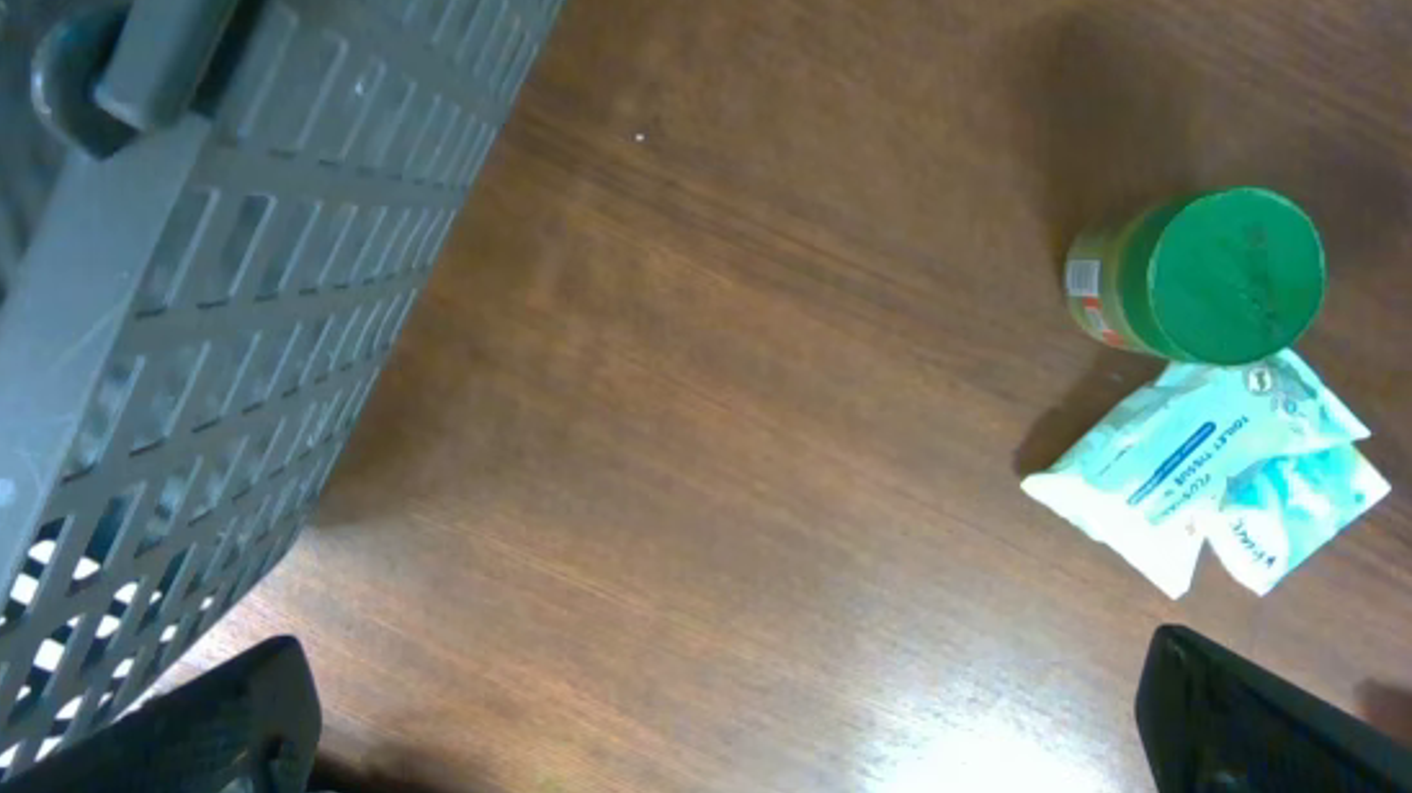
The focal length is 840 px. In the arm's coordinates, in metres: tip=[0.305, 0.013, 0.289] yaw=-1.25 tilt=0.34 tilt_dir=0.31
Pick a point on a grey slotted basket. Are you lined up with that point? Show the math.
Grey slotted basket: pixel (225, 269)
Where the gripper would land: (732, 383)
Gap right in the picture ≈ -0.110 m
Gap up in the picture ≈ 0.048 m
Picture right, in the arm's axes = (cos(yaw), sin(yaw)) = (cos(-1.25), sin(-1.25)) = (0.315, -0.949)
Picture up, in the arm's axes = (-sin(yaw), cos(yaw)) = (0.949, 0.315)
Move = gap right · picture right + gap up · picture up = -0.110 · (0.315, -0.949) + 0.048 · (0.949, 0.315) = (0.011, 0.120) m
Target = tip + move = (0.305, 0.013) + (0.011, 0.120) = (0.316, 0.133) m
Distance to move = √(0.011² + 0.120²) = 0.121 m
Lined up (within 0.02 m)? 0.121 ≥ 0.02, so no
